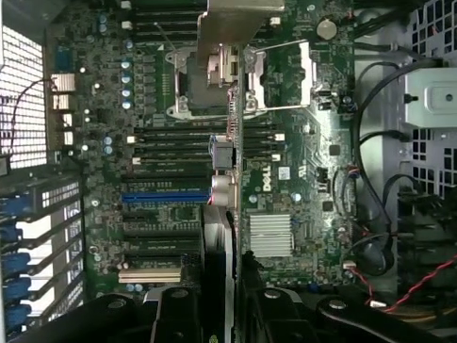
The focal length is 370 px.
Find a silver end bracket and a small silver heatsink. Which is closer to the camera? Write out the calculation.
Silver end bracket: pixel (243, 2), depth ≈ 11.2 cm
Small silver heatsink: pixel (268, 233), depth ≈ 38.2 cm
Comparison: 11.2 < 38.2
Closer to the camera: silver end bracket
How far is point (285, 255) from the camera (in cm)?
38.4
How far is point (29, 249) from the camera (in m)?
0.283
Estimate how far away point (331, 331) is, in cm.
9.5
